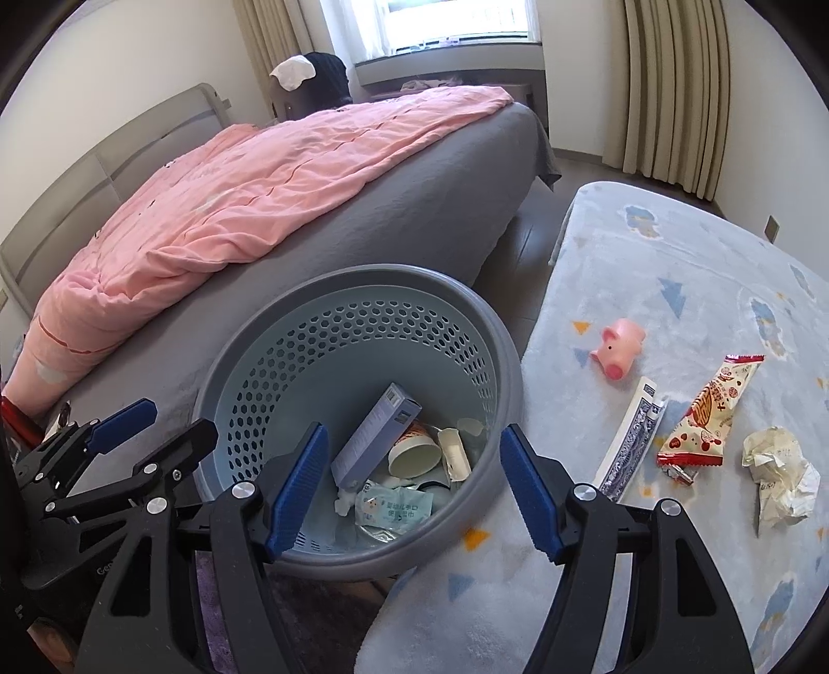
**Question:** Would you mind estimating how wide the lilac box located at (x=376, y=438) is? Use a full sentence.
**Answer:** A gripper closing on the lilac box located at (x=376, y=438) needs an opening of about 49 millimeters.

**Question:** what depth is the blue-patterned packet located at (x=630, y=438) at
Use a full sentence.
**Answer:** The blue-patterned packet located at (x=630, y=438) has a depth from the camera of 152 millimeters.

**Question:** Which is closer to where the photo was taken from, the paper cup located at (x=415, y=454) or the grey perforated basket located at (x=498, y=332)? Use a full sentence.
**Answer:** Checking the paper cup located at (x=415, y=454) against the grey perforated basket located at (x=498, y=332), the one with less depth is the grey perforated basket.

